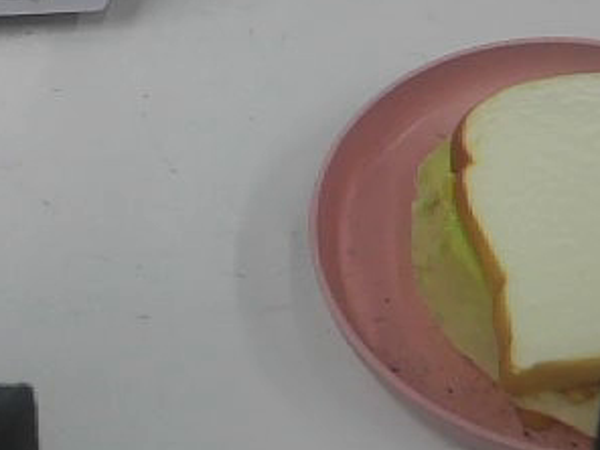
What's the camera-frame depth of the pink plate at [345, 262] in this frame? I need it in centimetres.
The pink plate at [345, 262] sits about 42.7 cm away.
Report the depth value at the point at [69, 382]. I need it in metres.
Its depth is about 0.410 m.
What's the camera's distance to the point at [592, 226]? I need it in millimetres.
375 mm from the camera.
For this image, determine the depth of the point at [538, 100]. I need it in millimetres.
Around 414 mm.
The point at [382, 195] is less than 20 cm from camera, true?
No.
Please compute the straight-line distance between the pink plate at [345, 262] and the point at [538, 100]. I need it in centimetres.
It comes to 10.4 cm.
